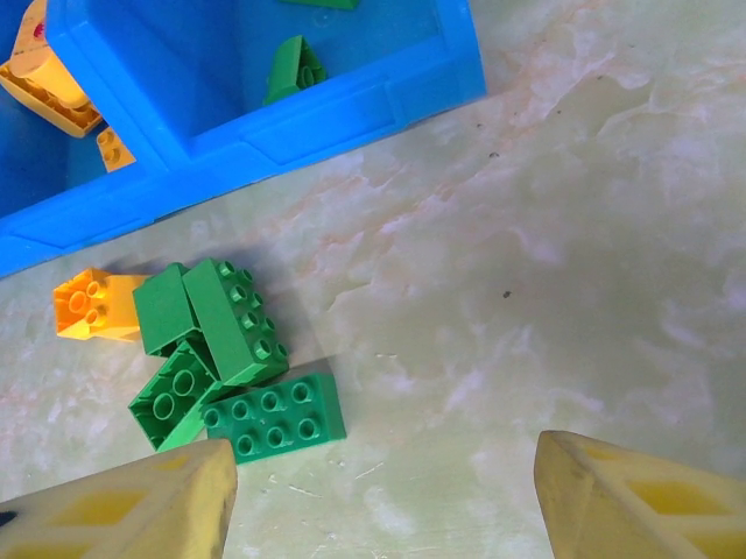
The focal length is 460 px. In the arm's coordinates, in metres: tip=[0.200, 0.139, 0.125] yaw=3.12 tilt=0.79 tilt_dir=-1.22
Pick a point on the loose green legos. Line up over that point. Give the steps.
Loose green legos: pixel (239, 373)
Going straight down, the gripper lands at: (477, 432)
Gap right in the picture ≈ -0.100 m
Gap up in the picture ≈ 0.029 m
Picture right, in the arm's axes = (cos(yaw), sin(yaw)) = (cos(3.12), sin(3.12)) = (-1.000, 0.022)
Picture up, in the arm's axes = (-sin(yaw), cos(yaw)) = (-0.022, -1.000)
Move = gap right * picture right + gap up * picture up = -0.100 * (-1.000, 0.022) + 0.029 * (-0.022, -1.000) = (0.099, -0.031) m
Goal = tip + move = (0.200, 0.139) + (0.099, -0.031) = (0.299, 0.108) m
Length of the move = sqrt(0.099^2 + (-0.031)^2) = 0.104 m
Lined up to begin with (within 0.02 m)? 0.104 >= 0.02, so no
